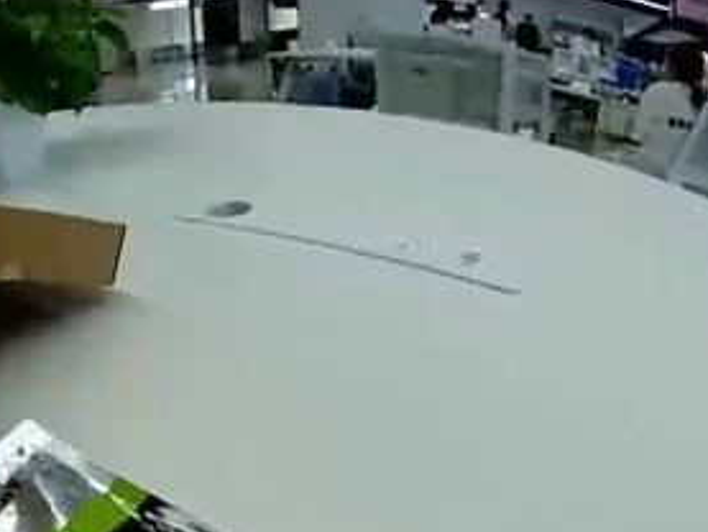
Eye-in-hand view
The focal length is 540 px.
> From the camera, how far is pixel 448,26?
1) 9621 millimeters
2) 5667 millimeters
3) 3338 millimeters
2)
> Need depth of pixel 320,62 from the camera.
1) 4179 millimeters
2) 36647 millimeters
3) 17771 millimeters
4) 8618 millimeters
1)
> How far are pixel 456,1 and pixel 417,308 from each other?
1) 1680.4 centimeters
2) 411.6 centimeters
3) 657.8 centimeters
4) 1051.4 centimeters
3)
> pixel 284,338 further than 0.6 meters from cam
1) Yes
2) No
2)
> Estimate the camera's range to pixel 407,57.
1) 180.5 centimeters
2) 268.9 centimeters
1)
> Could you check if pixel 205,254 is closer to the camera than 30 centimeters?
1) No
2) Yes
1)
